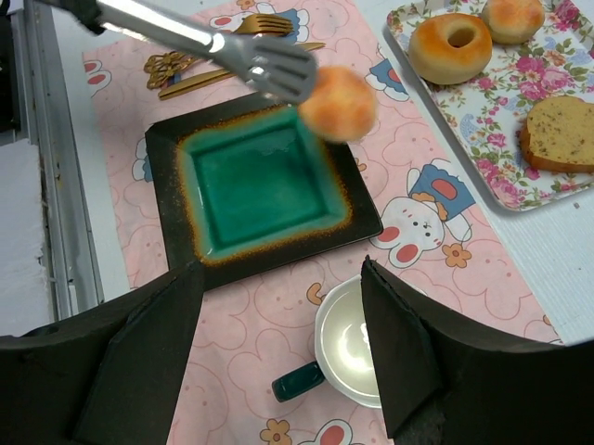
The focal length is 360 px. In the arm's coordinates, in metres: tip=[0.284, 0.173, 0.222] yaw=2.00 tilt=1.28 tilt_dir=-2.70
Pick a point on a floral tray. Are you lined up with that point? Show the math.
Floral tray: pixel (485, 108)
Spot straight below the gripper: (302, 328)
Offset right in the image ≈ 0.207 m
Offset up in the image ≈ 0.238 m
Image right, in the arm's axes = (cos(yaw), sin(yaw)) = (cos(2.00), sin(2.00)) = (-0.416, 0.909)
Image up, in the arm's axes = (-sin(yaw), cos(yaw)) = (-0.909, -0.416)
Move = offset right × image right + offset up × image up = 0.207 × (-0.416, 0.909) + 0.238 × (-0.909, -0.416) = (-0.302, 0.089) m
Goal = tip + move = (0.284, 0.173) + (-0.302, 0.089) = (-0.018, 0.262) m
Length of the move = √((-0.302)² + 0.089²) = 0.315 m
Lined up (within 0.02 m)? 0.315 ≥ 0.02, so no
